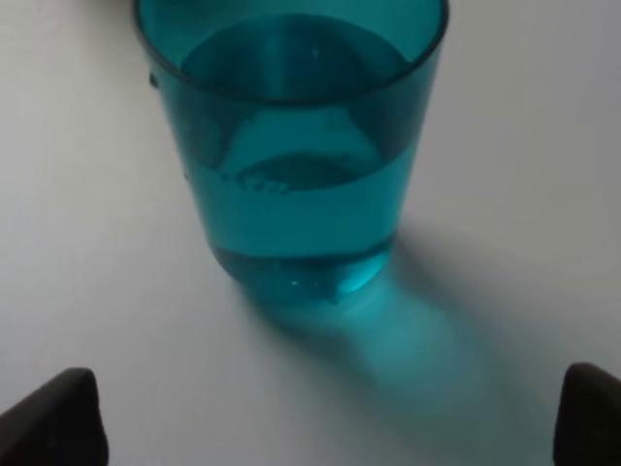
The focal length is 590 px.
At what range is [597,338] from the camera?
0.630ft

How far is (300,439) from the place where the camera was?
174 millimetres

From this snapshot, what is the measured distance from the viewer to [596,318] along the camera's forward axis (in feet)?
0.643

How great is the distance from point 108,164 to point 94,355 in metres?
0.081

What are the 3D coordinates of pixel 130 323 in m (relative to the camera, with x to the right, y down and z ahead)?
(-0.059, 0.029, 0.194)

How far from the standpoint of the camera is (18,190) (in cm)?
22.7

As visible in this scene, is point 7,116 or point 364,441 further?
point 7,116

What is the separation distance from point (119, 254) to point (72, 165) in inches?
1.95

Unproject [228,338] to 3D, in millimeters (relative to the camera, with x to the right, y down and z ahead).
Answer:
(-27, 33, 191)

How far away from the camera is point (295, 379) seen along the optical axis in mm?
184

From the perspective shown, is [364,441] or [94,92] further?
[94,92]

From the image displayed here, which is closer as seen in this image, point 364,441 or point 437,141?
point 364,441

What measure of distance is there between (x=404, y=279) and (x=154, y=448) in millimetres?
95

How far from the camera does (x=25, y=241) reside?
0.701ft

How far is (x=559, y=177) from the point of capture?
229 mm

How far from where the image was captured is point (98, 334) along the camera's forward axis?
0.192 m

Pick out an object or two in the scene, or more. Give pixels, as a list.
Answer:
- teal cup (291, 147)

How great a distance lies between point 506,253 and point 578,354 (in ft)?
0.133
